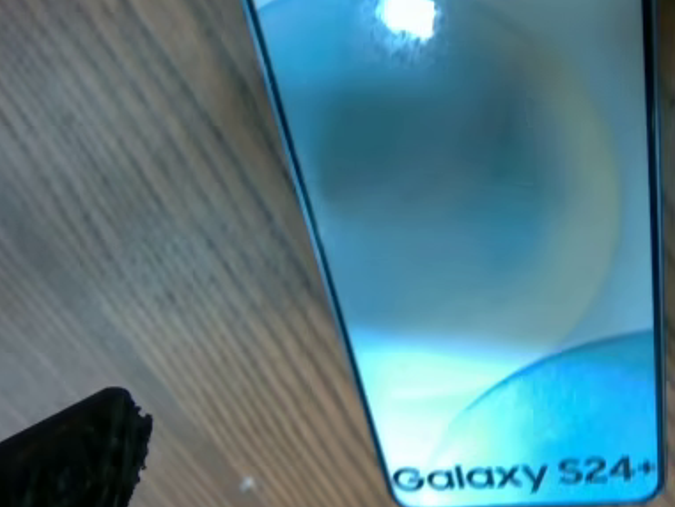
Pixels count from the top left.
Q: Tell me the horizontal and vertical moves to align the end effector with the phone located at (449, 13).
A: 0.6 cm right and 6.0 cm up.
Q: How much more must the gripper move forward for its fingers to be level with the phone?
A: About 4.0 cm.
